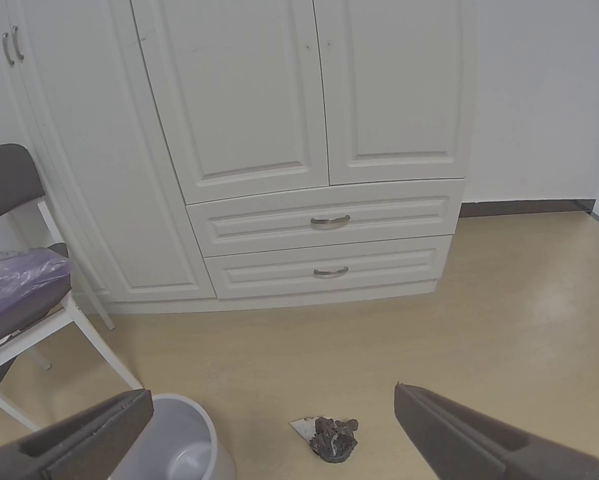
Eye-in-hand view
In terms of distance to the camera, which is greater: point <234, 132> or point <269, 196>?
point <269, 196>

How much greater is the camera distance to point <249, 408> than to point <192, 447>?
119 millimeters

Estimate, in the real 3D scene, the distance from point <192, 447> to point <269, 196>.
685 millimeters

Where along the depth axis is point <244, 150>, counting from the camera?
636 millimeters

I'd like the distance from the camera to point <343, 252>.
811 millimeters

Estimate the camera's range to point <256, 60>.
526 millimeters

